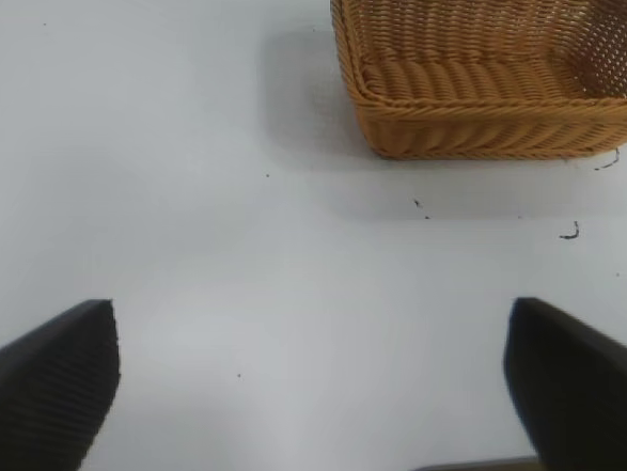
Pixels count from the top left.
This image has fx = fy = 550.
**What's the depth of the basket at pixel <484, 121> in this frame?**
The depth is 36.7cm.

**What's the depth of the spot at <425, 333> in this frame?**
The depth is 34.8cm.

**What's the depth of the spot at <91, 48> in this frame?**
The depth is 49.1cm.

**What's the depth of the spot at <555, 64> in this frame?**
The depth is 49.8cm.

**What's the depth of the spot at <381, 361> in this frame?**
The depth is 33.6cm.

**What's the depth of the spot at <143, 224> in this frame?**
The depth is 38.6cm.

